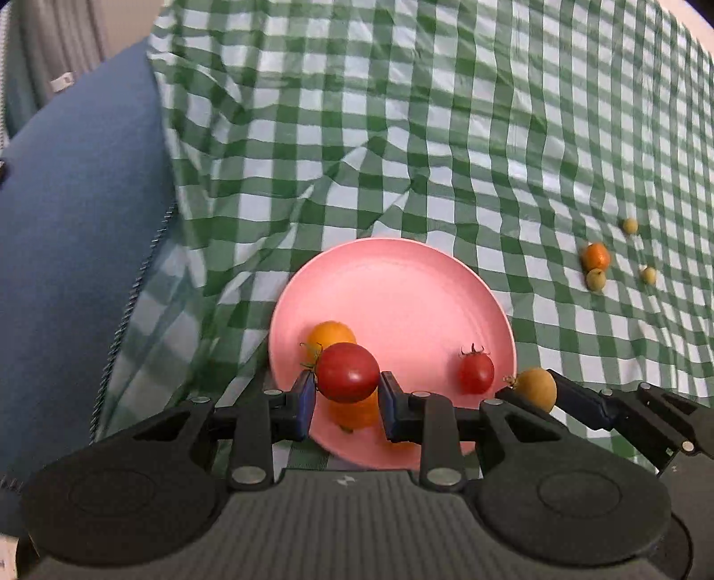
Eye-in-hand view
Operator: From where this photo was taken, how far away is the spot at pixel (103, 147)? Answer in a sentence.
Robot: I'd estimate 18.2cm.
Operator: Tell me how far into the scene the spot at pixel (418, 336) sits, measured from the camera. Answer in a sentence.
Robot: It's 27.3cm away.
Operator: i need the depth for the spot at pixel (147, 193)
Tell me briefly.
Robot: Somewhere near 23.1cm.
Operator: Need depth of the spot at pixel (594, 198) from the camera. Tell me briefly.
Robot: Around 39.9cm.
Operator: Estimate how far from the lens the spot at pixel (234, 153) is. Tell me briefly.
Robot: Maybe 34.6cm.
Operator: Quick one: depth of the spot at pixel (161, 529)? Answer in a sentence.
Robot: The depth is 3.8cm.
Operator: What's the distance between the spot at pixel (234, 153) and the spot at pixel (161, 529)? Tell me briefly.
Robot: ~38.5cm
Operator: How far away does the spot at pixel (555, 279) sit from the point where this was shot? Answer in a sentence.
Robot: It's about 32.9cm away.
